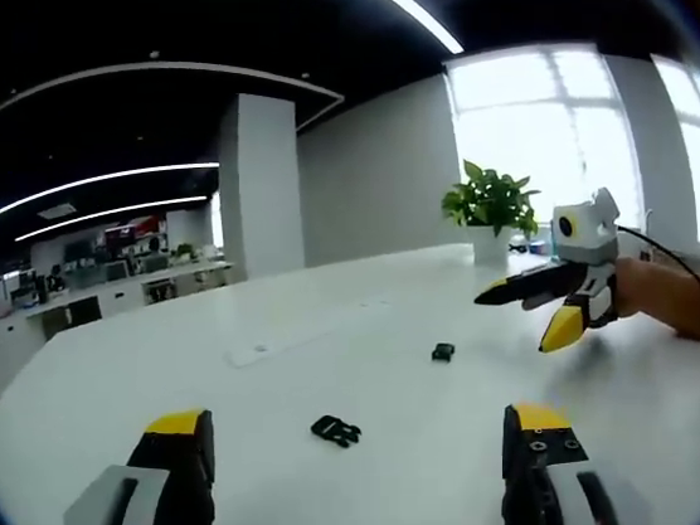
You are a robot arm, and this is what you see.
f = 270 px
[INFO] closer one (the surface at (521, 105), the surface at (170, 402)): surface at (170, 402)
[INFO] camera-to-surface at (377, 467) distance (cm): 12.1
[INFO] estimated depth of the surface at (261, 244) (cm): 256.0
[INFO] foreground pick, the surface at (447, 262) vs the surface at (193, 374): surface at (193, 374)
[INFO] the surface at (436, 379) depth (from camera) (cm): 21.2
